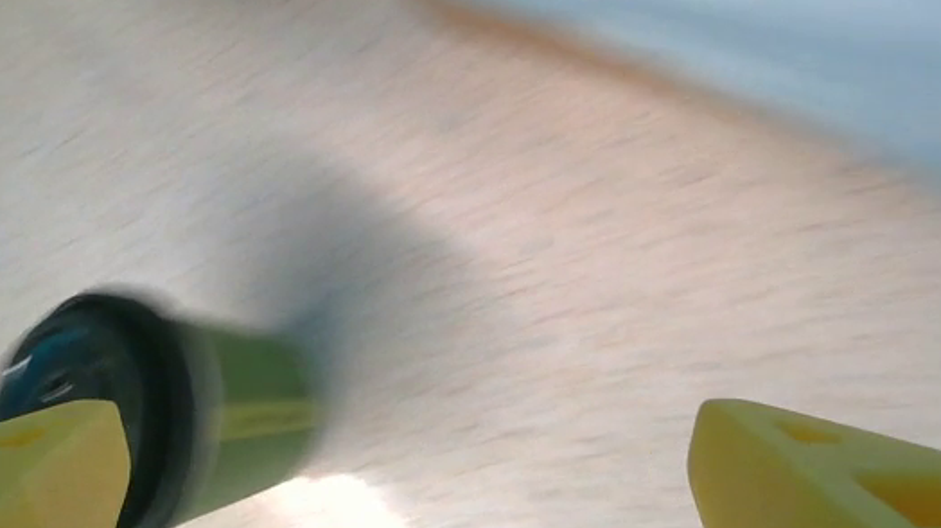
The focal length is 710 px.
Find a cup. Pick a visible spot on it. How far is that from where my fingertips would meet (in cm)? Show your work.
Where the fingertips would meet: pixel (406, 435), depth ≈ 9.3 cm
Cup: pixel (216, 401), depth ≈ 23.6 cm
Forward = object depth − fingertip depth = 23.6 − 9.3 = 14.3 cm
Right of the fingertips ≈ -6.2 cm
Down from the fingertips ≈ 4.2 cm
Straight-line distance = √(forward² + right² + down²) = √(14.3² + (-6.2)² + 4.2²) = 16.1 cm
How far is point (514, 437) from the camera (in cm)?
27.6
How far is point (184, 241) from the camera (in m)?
0.38
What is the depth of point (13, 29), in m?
0.50
